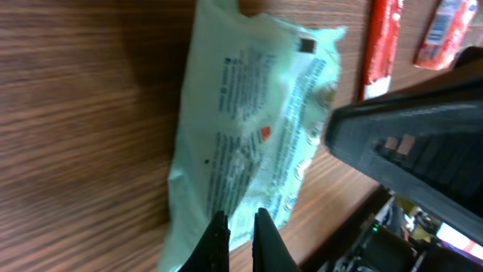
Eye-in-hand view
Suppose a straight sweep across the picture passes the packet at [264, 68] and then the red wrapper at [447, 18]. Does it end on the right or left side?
right

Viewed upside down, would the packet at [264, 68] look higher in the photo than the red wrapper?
yes

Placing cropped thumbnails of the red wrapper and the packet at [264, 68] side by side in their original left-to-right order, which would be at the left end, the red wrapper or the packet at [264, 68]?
the packet

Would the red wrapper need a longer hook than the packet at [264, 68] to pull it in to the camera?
yes

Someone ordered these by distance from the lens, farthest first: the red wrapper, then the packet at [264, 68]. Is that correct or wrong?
correct

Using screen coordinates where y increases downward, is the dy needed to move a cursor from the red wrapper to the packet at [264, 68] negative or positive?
positive

